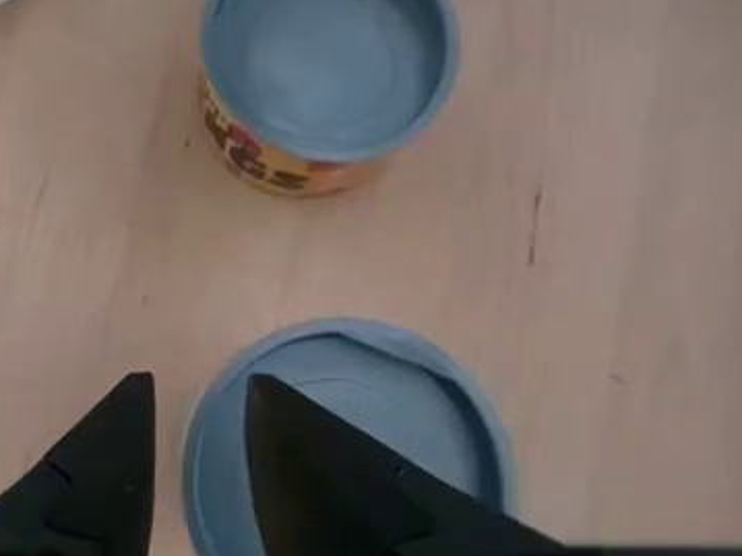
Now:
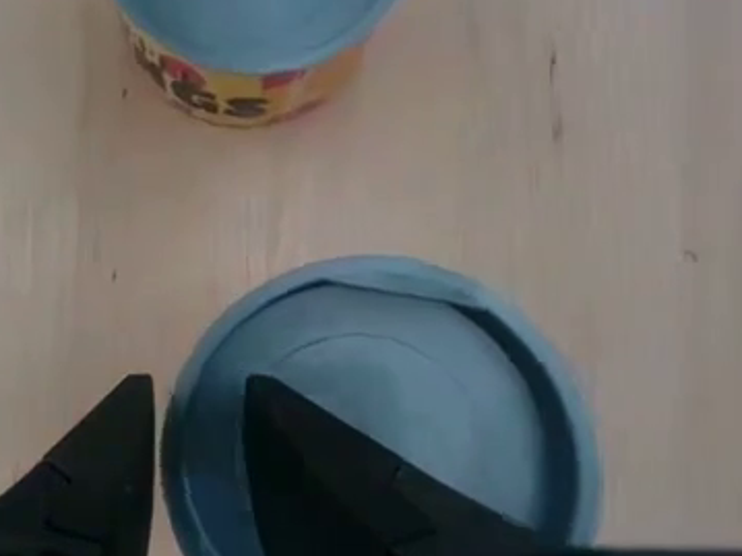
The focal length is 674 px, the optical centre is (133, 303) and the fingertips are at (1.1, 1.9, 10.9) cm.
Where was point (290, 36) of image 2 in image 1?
[337, 132]
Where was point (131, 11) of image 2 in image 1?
[213, 80]
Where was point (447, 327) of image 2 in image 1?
[421, 389]
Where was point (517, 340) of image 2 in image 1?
[474, 408]
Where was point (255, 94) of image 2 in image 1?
[299, 172]
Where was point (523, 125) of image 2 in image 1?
[506, 245]
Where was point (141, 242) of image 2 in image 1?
[175, 274]
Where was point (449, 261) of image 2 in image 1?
[431, 337]
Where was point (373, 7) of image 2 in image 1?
[410, 126]
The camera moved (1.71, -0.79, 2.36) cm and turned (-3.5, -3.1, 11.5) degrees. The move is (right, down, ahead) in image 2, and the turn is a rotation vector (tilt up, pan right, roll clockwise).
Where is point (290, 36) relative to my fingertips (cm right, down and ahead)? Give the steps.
Same point in image 1: (337, 132)
Lens distortion: small
Corrected for the turn = (337, 132) rotated by (3.5, 3.1, -11.5) degrees = (338, 42)
Parallax in x = 338 − 290 = 48 px
Pixels from centre = 338 − 133 = 205 px
Depth = (focal length × move right − pixels from centre × move ahead) / parallax = (674 × 1.71 − 205 × 2.36) / 48 = (1152.54 − 483.8) / 48 = 668.74 / 48 = 13.9 cm
Right of the camera = (x − centre x) × depth / focal length = (290 − 133) × 13.9 / 674 = 3.2 cm
Down from the camera = (y − centre y) × depth / focal length = (36 − 303) × 13.9 / 674 = -5.5 cm
From the fingertips = (right, down, depth) − fingertips = (3.2, -5.5, 13.9) − (1.1, 1.9, 10.9) = (2.1, -7.4, 3.0) cm
Between the fingers? no
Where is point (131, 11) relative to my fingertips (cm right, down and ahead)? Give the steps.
Same point in image 1: (213, 80)
Lens distortion: small
Corrected for the turn = (213, 80) rotated by (3.5, 3.1, -11.5) degrees = (201, 16)
Parallax in x = 201 − 131 = 70 px
Pixels from centre = 201 − 133 = 68 px
Depth = (focal length × move right − pixels from centre × move ahead) / parallax = (674 × 1.71 − 68 × 2.36) / 70 = (1152.54 − 160.48) / 70 = 992.06 / 70 = 14.2 cm
Right of the camera = (x − centre x) × depth / focal length = (131 − 133) × 14.2 / 674 = 0.0 cm
Down from the camera = (y − centre y) × depth / focal length = (11 − 303) × 14.2 / 674 = -6.2 cm
From the fingertips = (right, down, depth) − fingertips = (0.0, -6.2, 14.2) − (1.1, 1.9, 10.9) = (-1.1, -8.1, 3.3) cm
Between the fingers? no
